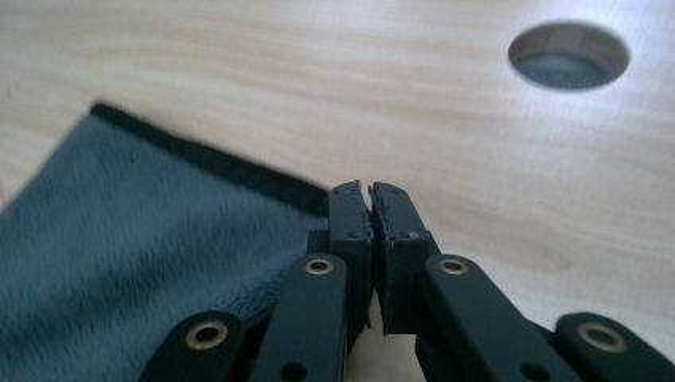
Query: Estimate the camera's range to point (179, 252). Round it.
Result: about 16 centimeters
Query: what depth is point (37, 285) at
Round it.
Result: about 16 centimeters
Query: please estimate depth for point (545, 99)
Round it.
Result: about 15 centimeters
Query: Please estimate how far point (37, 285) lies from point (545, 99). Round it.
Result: about 25 centimeters
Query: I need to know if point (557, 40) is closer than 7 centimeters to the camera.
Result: no
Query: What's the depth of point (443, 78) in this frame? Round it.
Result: about 17 centimeters
